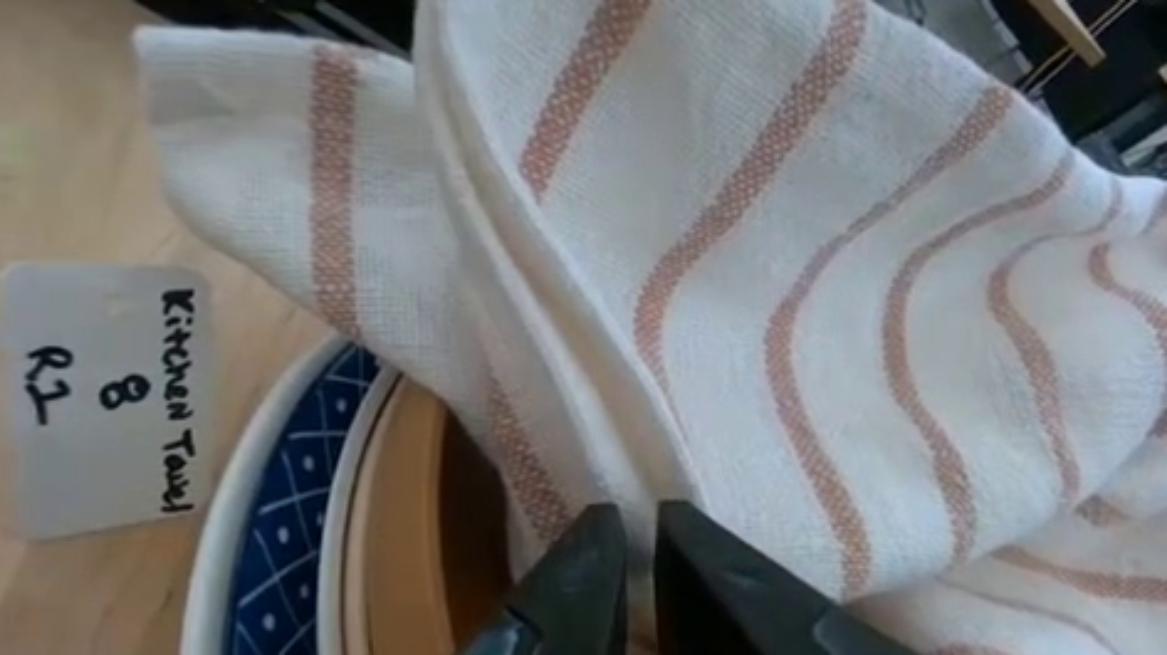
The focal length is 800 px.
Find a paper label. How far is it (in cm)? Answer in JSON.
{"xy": [105, 325], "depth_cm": 14.7}
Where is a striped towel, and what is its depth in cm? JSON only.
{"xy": [770, 290], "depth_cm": 16.0}
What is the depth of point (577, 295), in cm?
11.7
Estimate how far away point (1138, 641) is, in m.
0.199
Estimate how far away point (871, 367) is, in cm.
17.2
